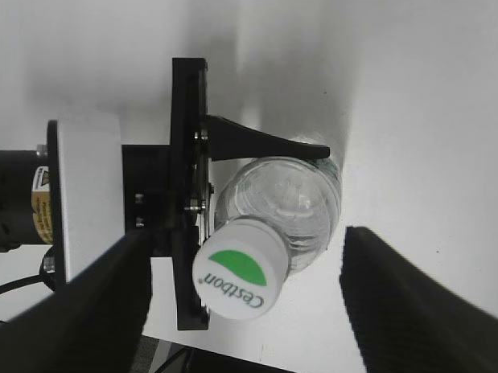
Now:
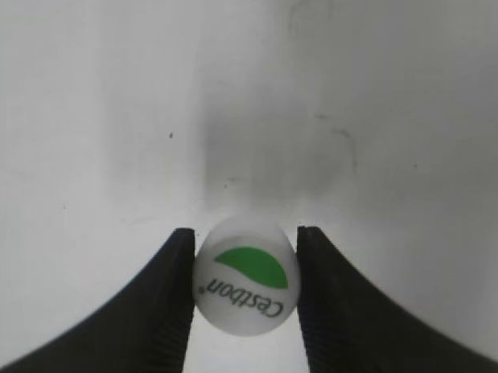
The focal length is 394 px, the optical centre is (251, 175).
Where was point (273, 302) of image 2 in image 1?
moved
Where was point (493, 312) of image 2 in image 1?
out of view
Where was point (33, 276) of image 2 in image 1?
[481, 183]
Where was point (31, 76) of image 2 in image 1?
out of view
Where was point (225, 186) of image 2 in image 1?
out of view
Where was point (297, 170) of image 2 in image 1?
out of view
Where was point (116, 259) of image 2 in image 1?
out of view
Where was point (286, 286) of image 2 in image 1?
moved
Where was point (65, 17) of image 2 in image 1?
out of view
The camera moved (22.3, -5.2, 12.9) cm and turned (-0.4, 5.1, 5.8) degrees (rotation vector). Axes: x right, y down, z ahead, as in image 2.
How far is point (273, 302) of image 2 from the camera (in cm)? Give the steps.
Match in image 1: it moved, so can't triangulate
Depth ~ 10.6 cm
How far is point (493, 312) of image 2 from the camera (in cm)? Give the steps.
Match in image 1: out of view, so can't triangulate
Depth ~ 14.3 cm
